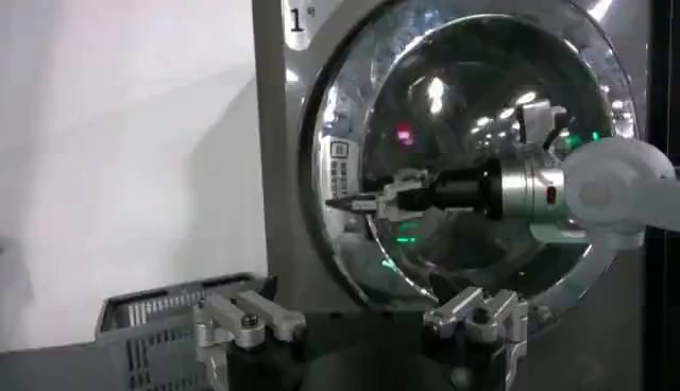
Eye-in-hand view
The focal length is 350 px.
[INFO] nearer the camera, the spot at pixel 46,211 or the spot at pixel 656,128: spot at pixel 656,128
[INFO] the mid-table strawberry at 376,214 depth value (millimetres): Mid-table strawberry not visible
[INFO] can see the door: Yes
